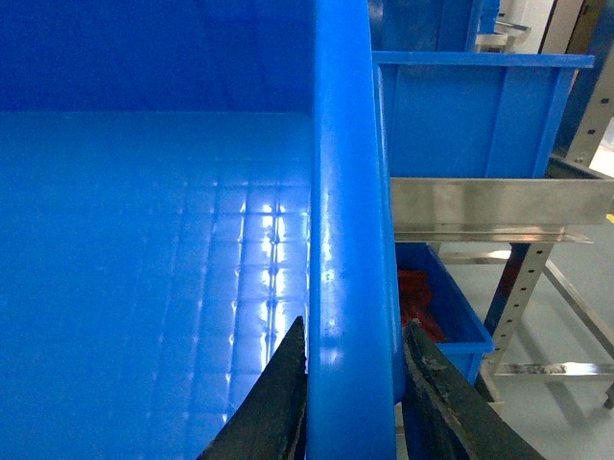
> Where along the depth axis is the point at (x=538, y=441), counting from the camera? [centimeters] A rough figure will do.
Roughly 122 cm.
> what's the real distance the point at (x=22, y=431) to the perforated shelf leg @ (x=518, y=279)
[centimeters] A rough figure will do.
About 88 cm apart.
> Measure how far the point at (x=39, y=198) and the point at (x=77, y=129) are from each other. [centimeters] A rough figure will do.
Estimated: 6 cm.
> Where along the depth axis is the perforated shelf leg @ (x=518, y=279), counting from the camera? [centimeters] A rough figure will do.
Its depth is about 84 cm.
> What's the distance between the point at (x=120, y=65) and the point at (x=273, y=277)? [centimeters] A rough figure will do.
Somewhere around 18 cm.
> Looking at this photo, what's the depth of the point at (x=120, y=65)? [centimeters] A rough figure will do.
Depth: 26 cm.
